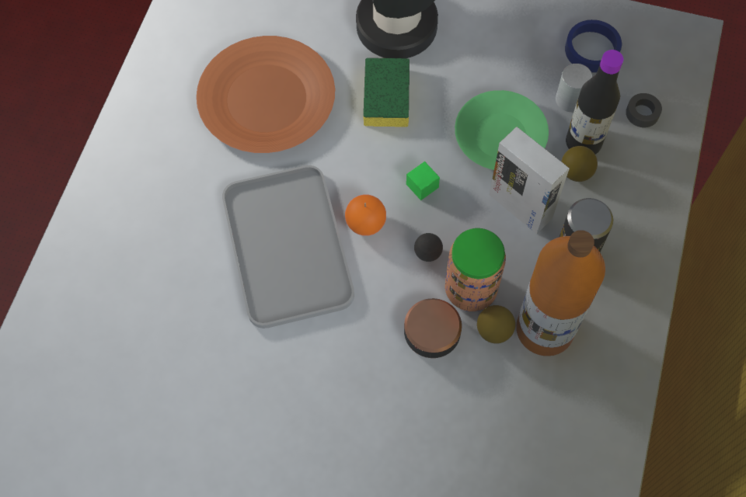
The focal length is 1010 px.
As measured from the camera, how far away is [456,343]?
58.86 inches

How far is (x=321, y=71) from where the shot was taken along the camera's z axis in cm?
170.1

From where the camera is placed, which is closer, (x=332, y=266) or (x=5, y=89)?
(x=332, y=266)

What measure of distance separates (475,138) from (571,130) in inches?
6.13

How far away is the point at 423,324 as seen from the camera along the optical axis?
149.1 centimetres

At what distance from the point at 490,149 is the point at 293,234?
35.1 cm

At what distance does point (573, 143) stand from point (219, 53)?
60.8 cm

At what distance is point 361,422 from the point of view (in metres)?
1.467

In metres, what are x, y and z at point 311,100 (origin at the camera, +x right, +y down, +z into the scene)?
(-0.103, -0.246, 1.688)

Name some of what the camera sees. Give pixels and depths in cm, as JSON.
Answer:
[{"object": "bottle", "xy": [596, 105], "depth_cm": 151.4}, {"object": "tray", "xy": [287, 247], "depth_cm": 158.1}]

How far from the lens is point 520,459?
1442 mm

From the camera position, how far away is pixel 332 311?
1.532 m

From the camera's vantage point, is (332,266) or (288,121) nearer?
(332,266)

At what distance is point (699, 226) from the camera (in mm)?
2181

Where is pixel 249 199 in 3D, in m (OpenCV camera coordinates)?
(-0.196, -0.077, 1.616)

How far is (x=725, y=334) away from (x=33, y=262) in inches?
44.64

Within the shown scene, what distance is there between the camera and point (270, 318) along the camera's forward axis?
1532 mm
